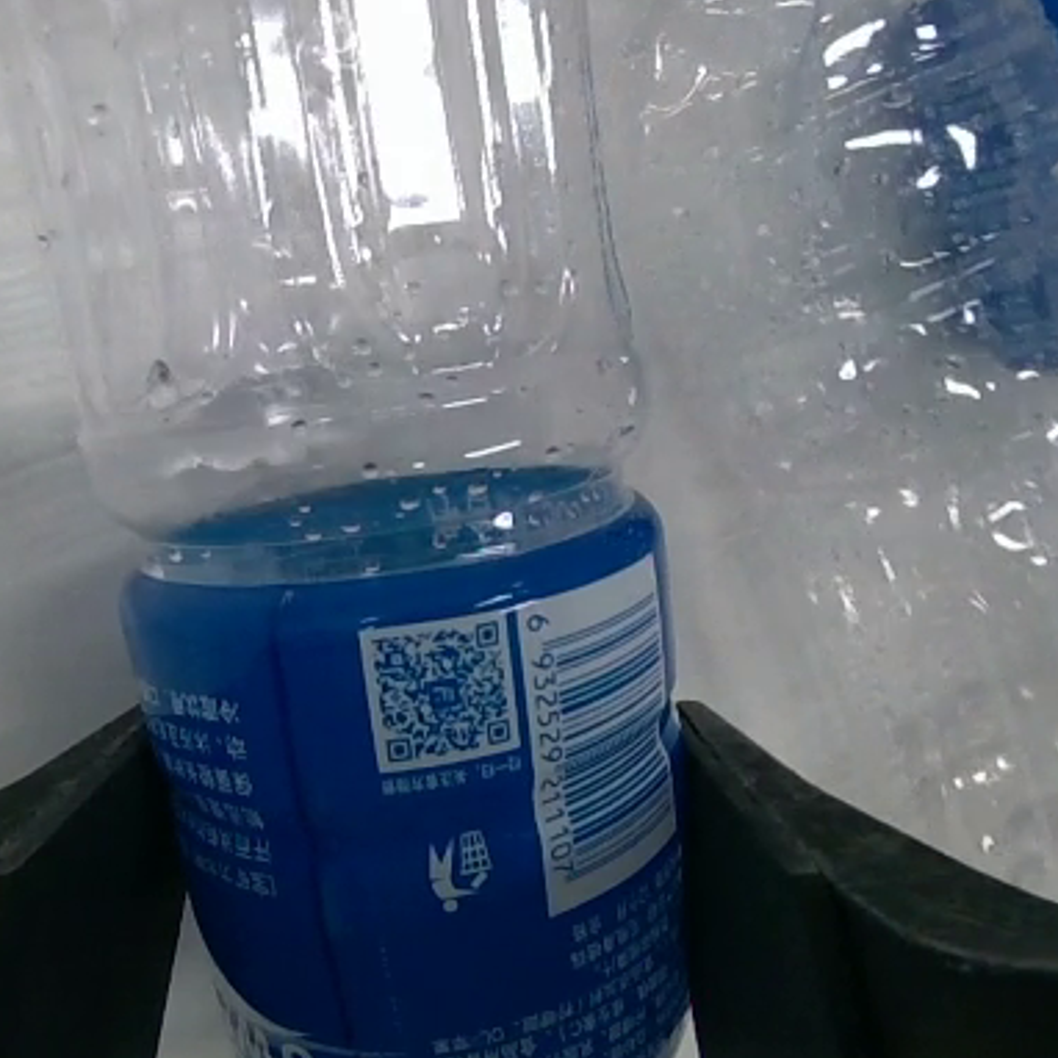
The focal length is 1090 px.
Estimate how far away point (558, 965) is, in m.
0.109
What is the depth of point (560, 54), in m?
0.167
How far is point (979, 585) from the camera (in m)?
0.223
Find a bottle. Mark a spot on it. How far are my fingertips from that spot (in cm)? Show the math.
Where the fingertips would meet: pixel (433, 724), depth: about 14.9 cm
Bottle: pixel (311, 145), depth: about 15.3 cm
Forward = object depth - fingertip depth = 15.3 - 14.9 = 0.4 cm
Right of the fingertips: about -1.7 cm
Down from the fingertips: about -8.2 cm
Total distance = sqrt(forward^2 + right^2 + down^2) = sqrt(0.4^2 + (-1.7)^2 + (-8.2)^2) = 8.4 cm
